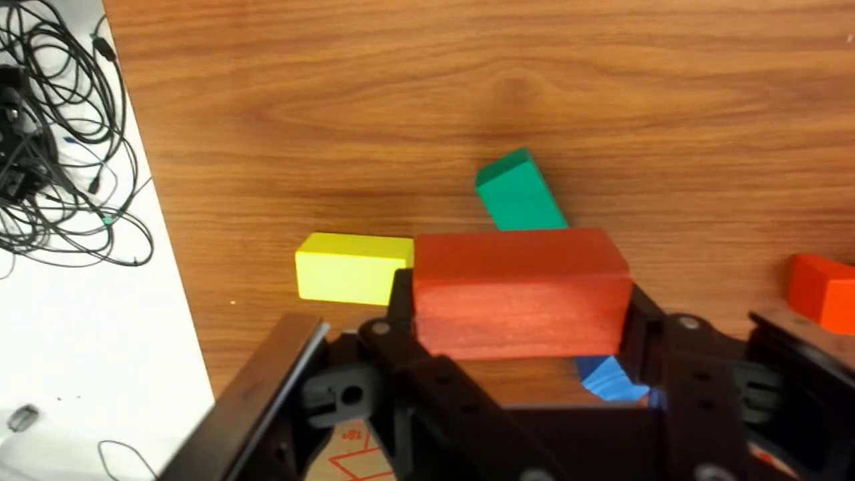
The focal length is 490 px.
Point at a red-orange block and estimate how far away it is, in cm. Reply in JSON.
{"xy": [521, 291], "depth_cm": 13.6}
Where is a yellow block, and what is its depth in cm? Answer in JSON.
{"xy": [349, 262], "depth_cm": 25.6}
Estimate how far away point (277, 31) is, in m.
0.25
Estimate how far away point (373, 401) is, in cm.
11.7
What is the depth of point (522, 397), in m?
0.31
